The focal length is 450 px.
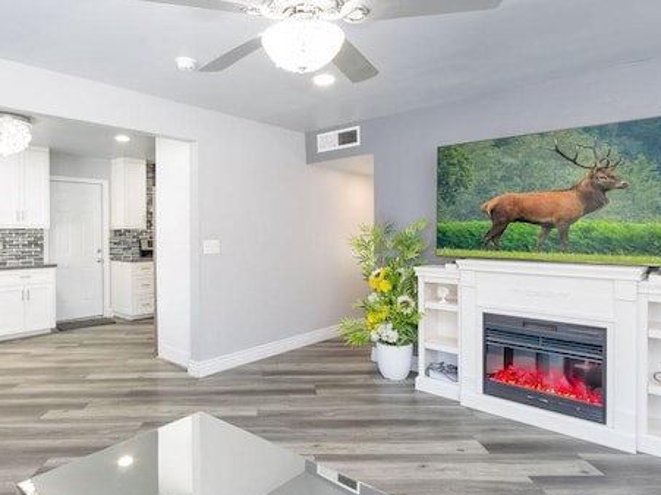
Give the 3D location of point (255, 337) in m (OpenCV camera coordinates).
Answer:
(-0.77, 0.90, 4.44)

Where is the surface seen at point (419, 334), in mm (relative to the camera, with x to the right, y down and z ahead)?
(720, 723, 3837)

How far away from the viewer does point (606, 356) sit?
3.02 meters

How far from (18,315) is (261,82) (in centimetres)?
413

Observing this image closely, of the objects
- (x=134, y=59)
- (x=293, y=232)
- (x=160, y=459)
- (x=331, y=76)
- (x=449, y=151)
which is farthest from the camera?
(x=293, y=232)

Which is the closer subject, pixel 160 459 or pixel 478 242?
pixel 160 459

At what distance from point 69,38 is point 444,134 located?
2.91 meters

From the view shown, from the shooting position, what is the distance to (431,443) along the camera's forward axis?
2.90m

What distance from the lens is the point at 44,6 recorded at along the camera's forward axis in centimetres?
203

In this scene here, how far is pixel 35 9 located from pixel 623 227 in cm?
367

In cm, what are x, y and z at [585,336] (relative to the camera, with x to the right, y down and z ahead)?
(161, 57, 308)

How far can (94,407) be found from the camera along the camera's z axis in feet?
10.4

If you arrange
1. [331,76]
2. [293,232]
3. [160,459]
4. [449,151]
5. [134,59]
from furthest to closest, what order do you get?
[293,232], [449,151], [331,76], [134,59], [160,459]

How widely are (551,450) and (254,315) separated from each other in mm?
2649

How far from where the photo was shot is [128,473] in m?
1.76

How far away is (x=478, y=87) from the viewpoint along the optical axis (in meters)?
3.53

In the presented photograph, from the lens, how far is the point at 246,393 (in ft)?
11.8

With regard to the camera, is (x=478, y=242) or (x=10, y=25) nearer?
(x=10, y=25)

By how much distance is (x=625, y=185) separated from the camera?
3.13 m

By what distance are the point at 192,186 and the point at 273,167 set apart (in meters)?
0.99

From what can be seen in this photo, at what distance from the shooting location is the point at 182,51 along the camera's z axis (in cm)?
260

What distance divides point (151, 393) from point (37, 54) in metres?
2.58
